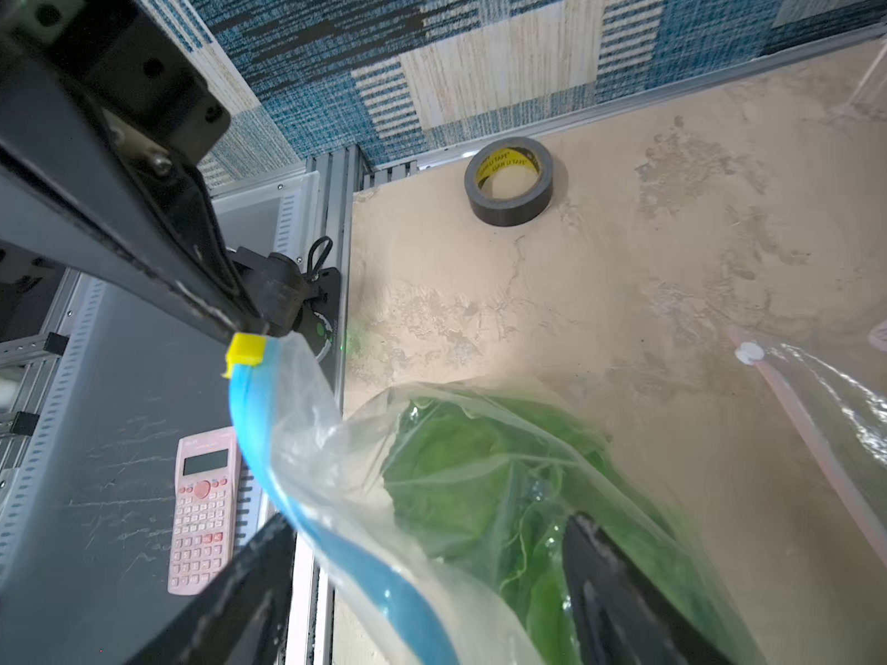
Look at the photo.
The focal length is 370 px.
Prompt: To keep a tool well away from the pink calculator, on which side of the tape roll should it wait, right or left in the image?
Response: right

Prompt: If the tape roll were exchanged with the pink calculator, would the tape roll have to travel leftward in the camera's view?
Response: yes

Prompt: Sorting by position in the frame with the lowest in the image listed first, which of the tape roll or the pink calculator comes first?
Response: the pink calculator

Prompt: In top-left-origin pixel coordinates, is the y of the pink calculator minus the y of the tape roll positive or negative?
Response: positive

